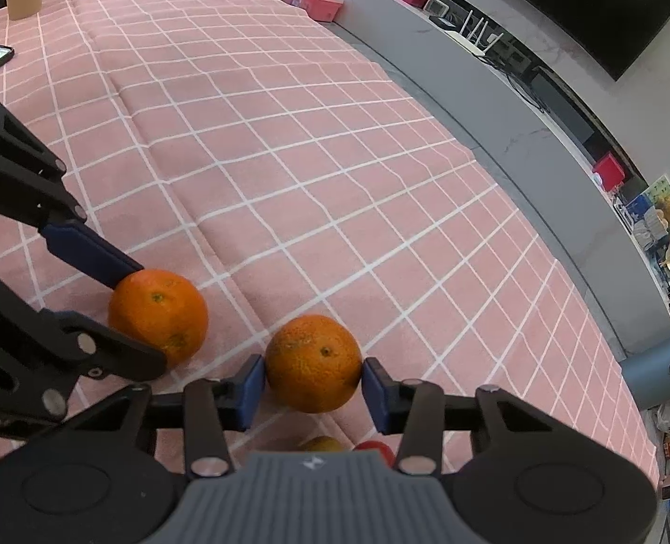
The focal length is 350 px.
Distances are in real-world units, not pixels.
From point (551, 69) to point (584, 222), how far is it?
0.74 metres

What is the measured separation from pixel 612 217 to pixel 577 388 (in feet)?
4.20

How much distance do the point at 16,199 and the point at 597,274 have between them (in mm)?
1731

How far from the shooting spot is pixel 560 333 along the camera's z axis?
0.30 metres

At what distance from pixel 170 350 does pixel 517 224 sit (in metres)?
0.37

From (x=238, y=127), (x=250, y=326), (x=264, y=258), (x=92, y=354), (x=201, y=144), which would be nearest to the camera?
(x=92, y=354)

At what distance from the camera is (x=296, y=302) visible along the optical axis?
7.83 inches

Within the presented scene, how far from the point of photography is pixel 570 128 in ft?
4.66

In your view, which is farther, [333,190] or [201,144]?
[333,190]

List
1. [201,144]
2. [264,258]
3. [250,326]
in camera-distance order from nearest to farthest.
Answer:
[250,326] < [264,258] < [201,144]

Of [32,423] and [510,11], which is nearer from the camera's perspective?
[32,423]

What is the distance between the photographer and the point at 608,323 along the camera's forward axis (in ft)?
4.11

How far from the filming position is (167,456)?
0.429 feet

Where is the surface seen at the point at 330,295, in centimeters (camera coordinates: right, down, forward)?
(-0.2, 1.4, 21.1)

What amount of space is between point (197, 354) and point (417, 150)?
292 millimetres

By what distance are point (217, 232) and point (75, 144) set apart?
130 millimetres

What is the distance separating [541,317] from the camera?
0.979ft

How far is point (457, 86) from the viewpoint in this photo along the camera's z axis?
53.99 inches

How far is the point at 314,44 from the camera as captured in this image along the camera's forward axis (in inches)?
15.64

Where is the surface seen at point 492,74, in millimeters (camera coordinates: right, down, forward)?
(683, -843, 1230)

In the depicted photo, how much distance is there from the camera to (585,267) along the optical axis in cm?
128.5

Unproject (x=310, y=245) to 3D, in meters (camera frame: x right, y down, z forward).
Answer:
(-0.015, -0.017, 0.224)

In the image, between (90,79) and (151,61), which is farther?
(151,61)
